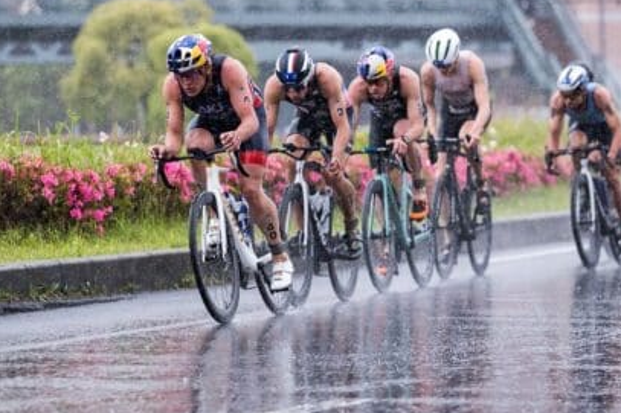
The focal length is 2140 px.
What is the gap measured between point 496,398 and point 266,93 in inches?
239

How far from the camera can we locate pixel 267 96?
15.0 metres

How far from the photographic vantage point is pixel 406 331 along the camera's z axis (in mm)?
12837

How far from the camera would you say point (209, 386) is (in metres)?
9.76

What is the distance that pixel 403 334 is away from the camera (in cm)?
1262

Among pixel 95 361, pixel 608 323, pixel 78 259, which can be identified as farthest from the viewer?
pixel 78 259

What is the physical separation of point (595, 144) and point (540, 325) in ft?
20.9

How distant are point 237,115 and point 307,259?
194 cm

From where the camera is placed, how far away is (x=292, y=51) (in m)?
14.5

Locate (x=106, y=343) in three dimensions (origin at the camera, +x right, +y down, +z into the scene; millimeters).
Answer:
(-1149, 772, 12006)

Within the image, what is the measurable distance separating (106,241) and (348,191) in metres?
3.62

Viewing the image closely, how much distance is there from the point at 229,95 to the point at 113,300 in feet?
9.87

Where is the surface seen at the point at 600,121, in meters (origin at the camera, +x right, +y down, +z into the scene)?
(2.61, -0.77, 19.24)

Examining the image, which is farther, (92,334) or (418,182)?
(418,182)

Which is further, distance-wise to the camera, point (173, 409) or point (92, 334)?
point (92, 334)

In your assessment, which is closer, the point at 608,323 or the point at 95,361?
the point at 95,361

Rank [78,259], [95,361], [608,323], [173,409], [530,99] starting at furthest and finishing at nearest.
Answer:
[530,99] → [78,259] → [608,323] → [95,361] → [173,409]

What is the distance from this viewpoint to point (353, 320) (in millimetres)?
13771

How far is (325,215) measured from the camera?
598 inches

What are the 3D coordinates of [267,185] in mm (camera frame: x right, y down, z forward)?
(-430, -215, 21496)

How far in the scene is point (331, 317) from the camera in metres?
14.1

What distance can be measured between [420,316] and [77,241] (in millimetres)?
4703

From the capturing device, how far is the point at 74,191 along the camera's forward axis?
18.6m
